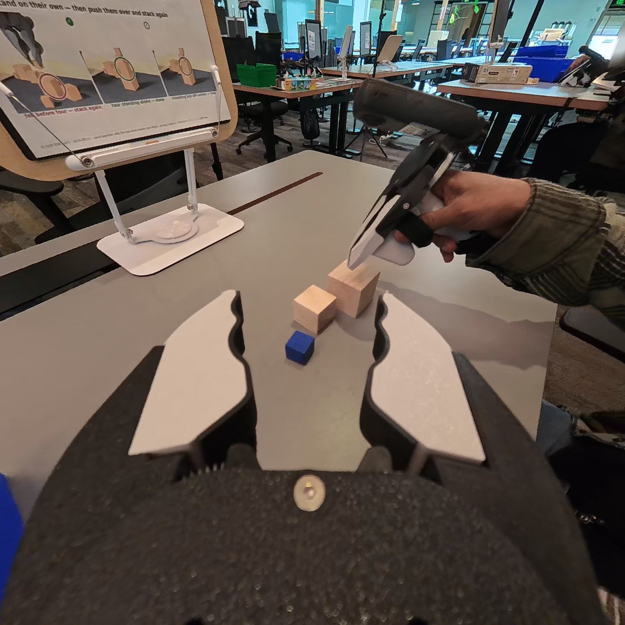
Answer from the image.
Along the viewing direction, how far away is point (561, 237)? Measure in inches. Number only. 9
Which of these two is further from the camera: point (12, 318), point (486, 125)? point (12, 318)
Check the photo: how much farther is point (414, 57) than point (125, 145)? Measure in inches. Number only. 151
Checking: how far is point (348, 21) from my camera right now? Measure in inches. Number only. 194
